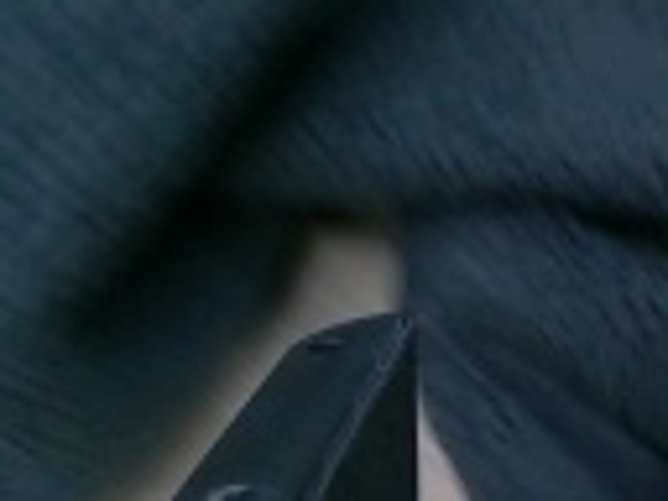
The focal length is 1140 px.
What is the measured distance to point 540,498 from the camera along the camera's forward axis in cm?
14.7

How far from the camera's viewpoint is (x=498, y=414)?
0.154 metres

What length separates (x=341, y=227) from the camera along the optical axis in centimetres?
18.4

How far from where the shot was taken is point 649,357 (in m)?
0.147

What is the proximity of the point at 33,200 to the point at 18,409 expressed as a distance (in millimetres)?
28

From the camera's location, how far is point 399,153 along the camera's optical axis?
163mm

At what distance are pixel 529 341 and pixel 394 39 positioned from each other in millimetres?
47

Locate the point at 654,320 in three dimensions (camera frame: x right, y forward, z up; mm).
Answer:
(43, 148, -9)

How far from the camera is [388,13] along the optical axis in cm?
16.5

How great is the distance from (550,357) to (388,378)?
66 millimetres

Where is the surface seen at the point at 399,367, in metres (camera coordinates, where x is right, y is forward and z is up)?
(0.006, 0.095, -0.010)

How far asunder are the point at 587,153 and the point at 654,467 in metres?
0.044

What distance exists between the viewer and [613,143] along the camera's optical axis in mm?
155

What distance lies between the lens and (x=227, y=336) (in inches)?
6.79

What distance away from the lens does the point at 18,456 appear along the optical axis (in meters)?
0.159

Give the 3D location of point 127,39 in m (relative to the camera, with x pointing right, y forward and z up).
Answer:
(-0.024, 0.153, 0.026)
